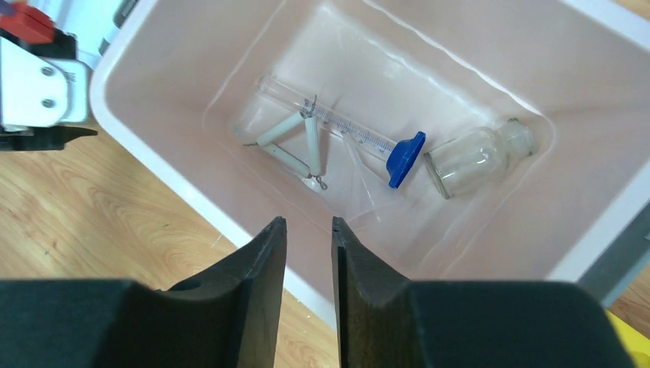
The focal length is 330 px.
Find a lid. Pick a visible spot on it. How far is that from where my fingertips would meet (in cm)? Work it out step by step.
Where the fingertips would meet: at (308, 225), depth ≈ 14.9 cm
Lid: at (407, 149), depth ≈ 26.9 cm
Forward = object depth - fingertip depth = 26.9 - 14.9 = 12.0 cm
Right of the fingertips ≈ 7.6 cm
Down from the fingertips ≈ -4.6 cm
Distance = √(forward² + right² + down²) = √(12.0² + 7.6² + (-4.6)²) = 14.9 cm
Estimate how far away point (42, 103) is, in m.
0.205
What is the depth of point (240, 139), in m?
0.344
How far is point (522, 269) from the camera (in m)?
0.179
